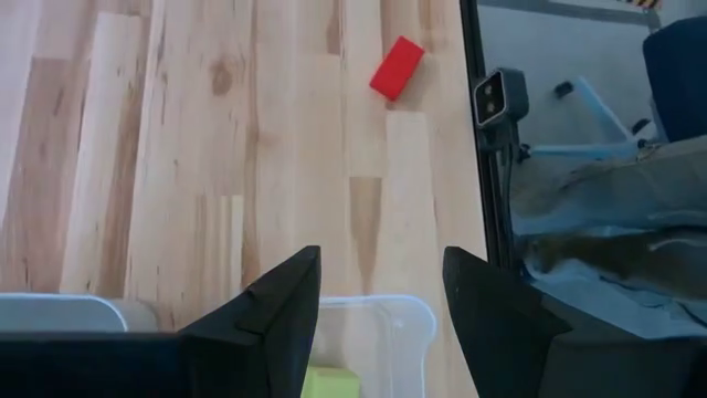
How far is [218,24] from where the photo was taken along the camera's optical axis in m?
0.343

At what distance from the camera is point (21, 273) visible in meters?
0.268

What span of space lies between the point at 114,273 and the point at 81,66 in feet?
0.600

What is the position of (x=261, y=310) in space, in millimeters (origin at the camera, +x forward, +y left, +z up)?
(66, 18, -20)

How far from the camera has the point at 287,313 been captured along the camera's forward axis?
6.7cm

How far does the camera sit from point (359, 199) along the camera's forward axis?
335mm

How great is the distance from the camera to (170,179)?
0.304m

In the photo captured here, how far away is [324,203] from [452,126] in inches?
6.25

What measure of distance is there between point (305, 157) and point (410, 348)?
196mm

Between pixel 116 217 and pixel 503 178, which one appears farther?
pixel 503 178

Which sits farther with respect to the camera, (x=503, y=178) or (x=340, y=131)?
(x=503, y=178)

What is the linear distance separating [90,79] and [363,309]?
0.312 meters

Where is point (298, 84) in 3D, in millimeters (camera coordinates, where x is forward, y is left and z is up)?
(347, 55, 114)

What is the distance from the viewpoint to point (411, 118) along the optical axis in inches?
14.33

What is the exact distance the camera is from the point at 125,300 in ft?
0.856

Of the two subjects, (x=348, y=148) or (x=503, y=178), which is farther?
(x=503, y=178)

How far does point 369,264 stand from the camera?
324 mm
